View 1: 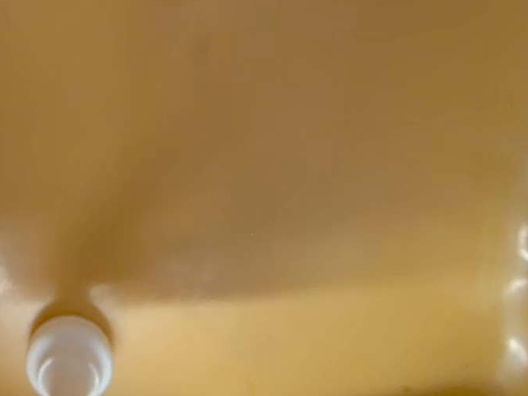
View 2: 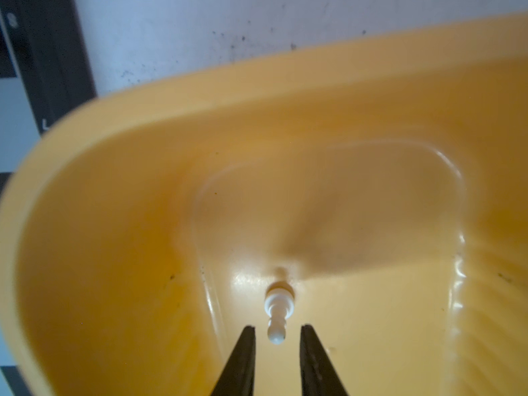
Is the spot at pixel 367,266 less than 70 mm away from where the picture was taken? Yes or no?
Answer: No
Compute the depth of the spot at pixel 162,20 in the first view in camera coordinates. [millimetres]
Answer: About 99 mm
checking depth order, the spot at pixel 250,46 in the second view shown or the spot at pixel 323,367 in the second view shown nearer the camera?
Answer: The spot at pixel 323,367 in the second view shown
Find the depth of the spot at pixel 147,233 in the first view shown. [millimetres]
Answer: About 114 mm
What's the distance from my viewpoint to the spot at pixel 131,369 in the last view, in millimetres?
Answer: About 80 mm
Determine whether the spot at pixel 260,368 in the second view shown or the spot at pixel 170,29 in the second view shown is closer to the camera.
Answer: The spot at pixel 170,29 in the second view shown
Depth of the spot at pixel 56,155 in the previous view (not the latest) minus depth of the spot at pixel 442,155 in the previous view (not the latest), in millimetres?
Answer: About -28 mm
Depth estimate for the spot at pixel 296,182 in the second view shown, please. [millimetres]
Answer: About 101 mm
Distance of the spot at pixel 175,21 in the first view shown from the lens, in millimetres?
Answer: About 100 mm
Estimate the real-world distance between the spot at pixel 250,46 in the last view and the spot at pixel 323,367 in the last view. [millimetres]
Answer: About 112 mm
